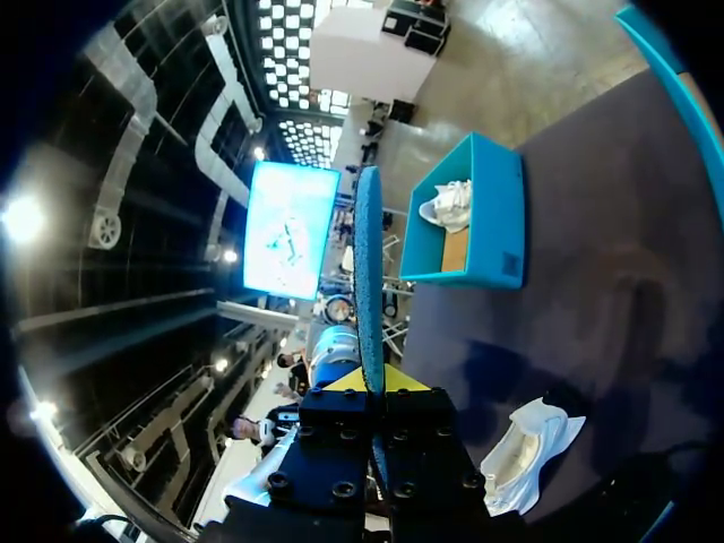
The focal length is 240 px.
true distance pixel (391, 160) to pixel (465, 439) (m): 5.968
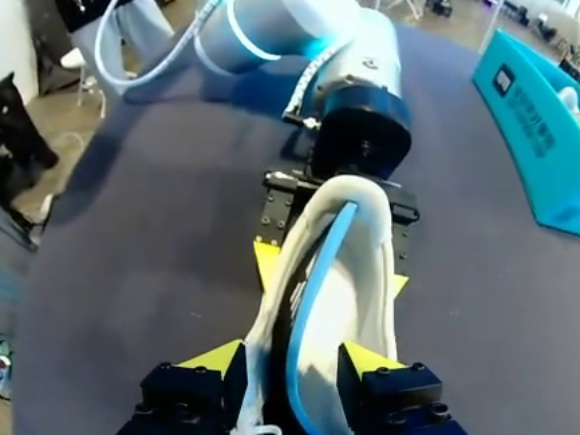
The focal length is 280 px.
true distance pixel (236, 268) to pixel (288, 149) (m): 0.149
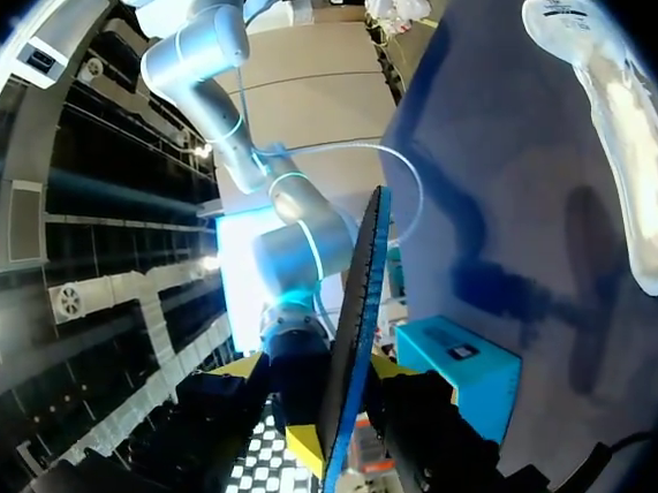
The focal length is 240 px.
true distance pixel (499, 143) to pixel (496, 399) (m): 0.424
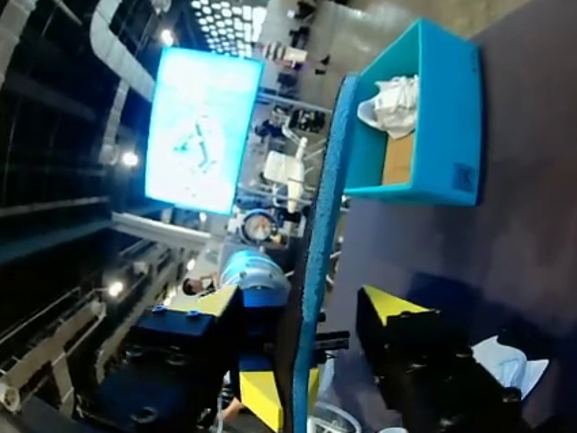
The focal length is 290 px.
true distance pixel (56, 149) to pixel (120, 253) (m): 3.002
